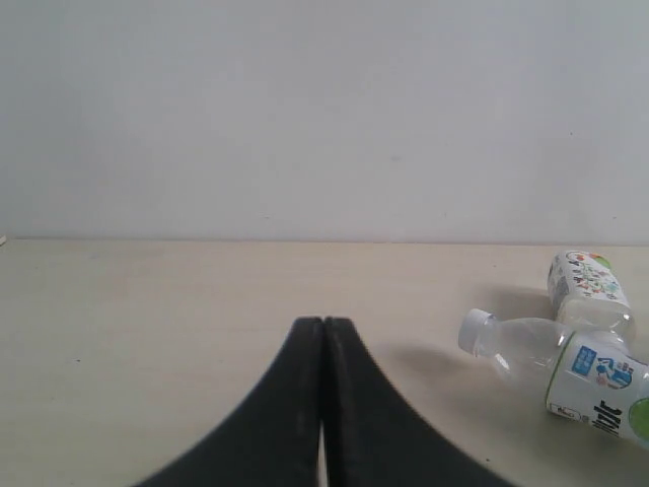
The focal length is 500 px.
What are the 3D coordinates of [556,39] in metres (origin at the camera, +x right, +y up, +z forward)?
(0.273, 0.213, 0.589)

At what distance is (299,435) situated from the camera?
0.070m

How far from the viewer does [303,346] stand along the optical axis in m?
0.099

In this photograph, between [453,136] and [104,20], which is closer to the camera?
[104,20]

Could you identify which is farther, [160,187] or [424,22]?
[160,187]

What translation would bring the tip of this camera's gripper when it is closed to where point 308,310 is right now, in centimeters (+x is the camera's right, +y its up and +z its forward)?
(-1.7, -6.6, 42.3)

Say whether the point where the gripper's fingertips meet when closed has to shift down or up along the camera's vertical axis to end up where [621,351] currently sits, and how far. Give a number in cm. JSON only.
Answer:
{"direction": "down", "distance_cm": 6.1}

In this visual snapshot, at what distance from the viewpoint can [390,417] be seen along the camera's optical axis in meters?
0.076

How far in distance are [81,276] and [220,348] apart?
9.22 inches

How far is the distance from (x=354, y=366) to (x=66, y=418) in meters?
0.390

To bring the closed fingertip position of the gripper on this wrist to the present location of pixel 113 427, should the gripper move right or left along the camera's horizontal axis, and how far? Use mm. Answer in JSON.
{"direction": "left", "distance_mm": 163}

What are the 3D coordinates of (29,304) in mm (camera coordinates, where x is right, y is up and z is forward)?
(-315, -90, 543)

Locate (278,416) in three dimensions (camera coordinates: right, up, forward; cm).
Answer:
(-0.7, -2.9, 7.5)

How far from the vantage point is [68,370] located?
0.448m

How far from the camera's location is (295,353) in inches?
3.77

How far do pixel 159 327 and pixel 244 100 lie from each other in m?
0.282

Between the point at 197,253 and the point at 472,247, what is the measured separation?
15.02 inches

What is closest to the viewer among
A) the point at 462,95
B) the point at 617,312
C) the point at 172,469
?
the point at 172,469

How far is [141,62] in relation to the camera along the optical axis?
0.584 meters

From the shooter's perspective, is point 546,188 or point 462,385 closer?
point 462,385

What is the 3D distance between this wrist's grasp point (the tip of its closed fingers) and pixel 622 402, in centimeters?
30.0

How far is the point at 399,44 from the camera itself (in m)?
0.585

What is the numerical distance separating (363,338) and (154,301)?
0.235 m

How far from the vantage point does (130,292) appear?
572 millimetres

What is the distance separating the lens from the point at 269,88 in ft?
1.981

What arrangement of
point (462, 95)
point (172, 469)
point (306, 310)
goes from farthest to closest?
point (462, 95) > point (306, 310) > point (172, 469)

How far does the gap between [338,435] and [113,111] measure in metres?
0.615
